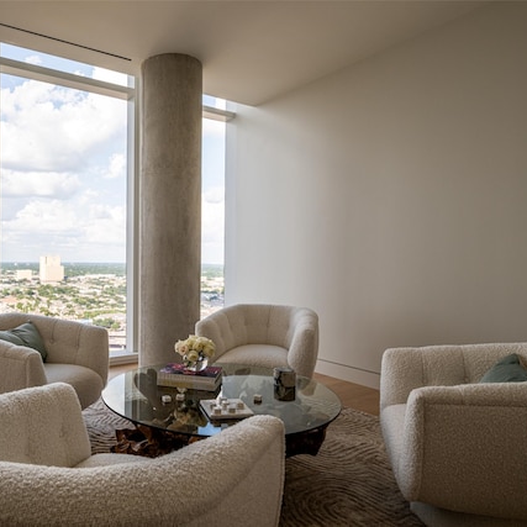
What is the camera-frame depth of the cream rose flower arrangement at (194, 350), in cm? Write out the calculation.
Opposite edges: (174, 351), (215, 351)
Physical span across the view ≈ 23.8 cm
Apparent span = 215 − 174 = 41 px
Focal length ≈ 450 px
Depth = focal length × physical span / apparent span = 450 × 23.8 / 41 = 261.2 cm
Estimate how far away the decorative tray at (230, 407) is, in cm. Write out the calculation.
Opposite edges: (202, 412), (252, 410)
Physical span across the view ≈ 23.6 cm
Apparent span = √((252 − 202)² + (412 − 410)²) = 50 px
Depth = focal length × physical span / apparent span = 450 × 23.6 / 50 = 212.4 cm
